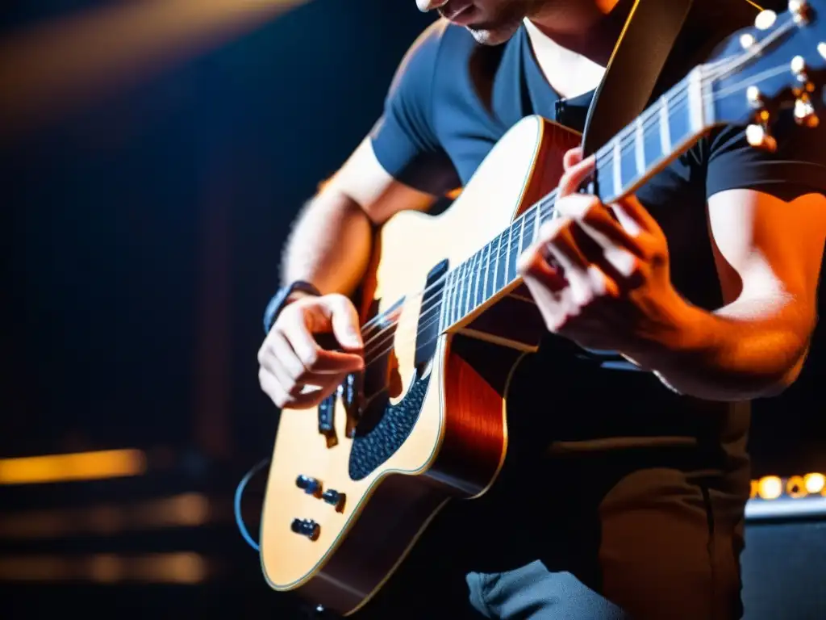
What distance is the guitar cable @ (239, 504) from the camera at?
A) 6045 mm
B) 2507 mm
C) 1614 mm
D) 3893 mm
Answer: C) 1614 mm
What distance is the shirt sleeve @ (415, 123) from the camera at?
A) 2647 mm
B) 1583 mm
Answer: B) 1583 mm
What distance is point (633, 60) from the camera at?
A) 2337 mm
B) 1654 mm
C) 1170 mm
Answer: C) 1170 mm
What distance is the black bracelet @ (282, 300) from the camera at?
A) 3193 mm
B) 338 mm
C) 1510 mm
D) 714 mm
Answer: C) 1510 mm
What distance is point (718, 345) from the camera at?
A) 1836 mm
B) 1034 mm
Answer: B) 1034 mm
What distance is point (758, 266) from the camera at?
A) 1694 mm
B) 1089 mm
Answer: B) 1089 mm
